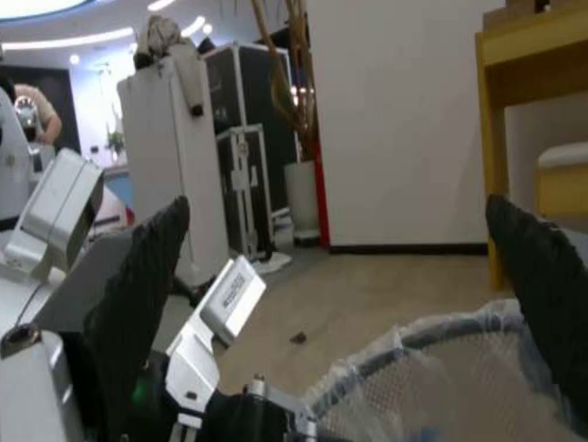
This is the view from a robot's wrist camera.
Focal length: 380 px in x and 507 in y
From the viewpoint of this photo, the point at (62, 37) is 524 cm away.
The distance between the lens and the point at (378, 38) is 205 cm.
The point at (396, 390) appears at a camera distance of 26 cm.
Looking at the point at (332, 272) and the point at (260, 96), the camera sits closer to the point at (332, 272).
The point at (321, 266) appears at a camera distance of 225 cm.
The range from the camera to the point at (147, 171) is 223 cm.
